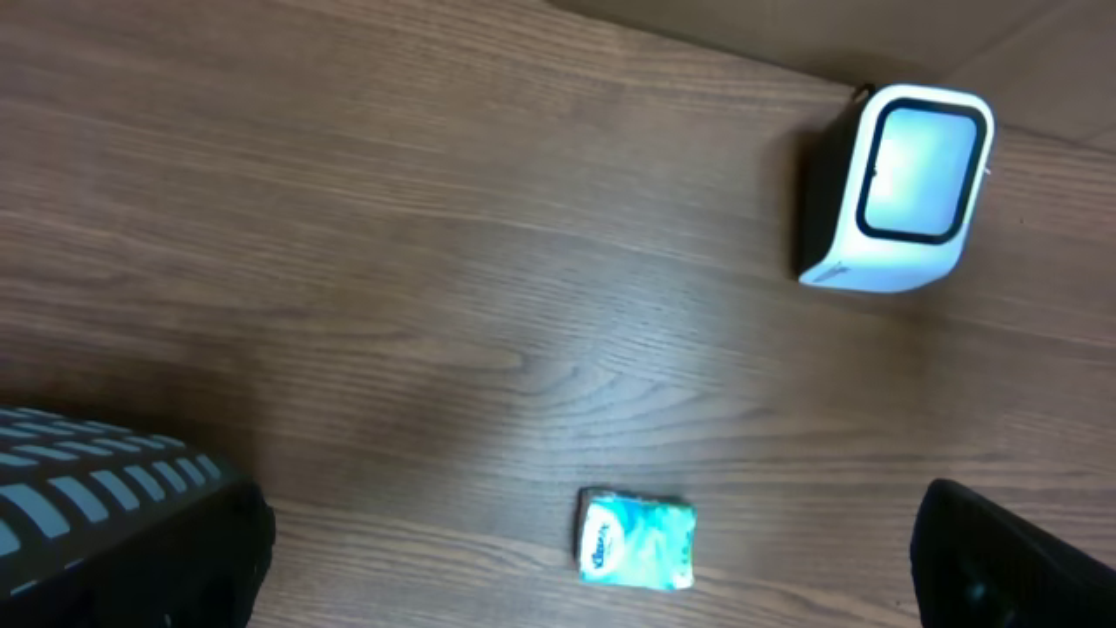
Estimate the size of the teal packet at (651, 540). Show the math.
True span ≈ 7.7 cm
Opposite edges: (575, 533), (693, 544)
Apparent span = √((693 - 575)² + (544 - 533)²) = 119 px
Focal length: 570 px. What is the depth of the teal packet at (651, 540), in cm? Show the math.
Distance = focal length · true span / apparent span = 570 · 7.7 / 119 = 36.9 cm
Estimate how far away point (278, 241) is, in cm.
38.1
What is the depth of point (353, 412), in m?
0.38
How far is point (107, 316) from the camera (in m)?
0.36
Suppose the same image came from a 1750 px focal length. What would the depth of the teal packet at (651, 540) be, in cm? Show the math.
Distance = focal length · true span / apparent span = 1750 · 7.7 / 119 = 113.2 cm
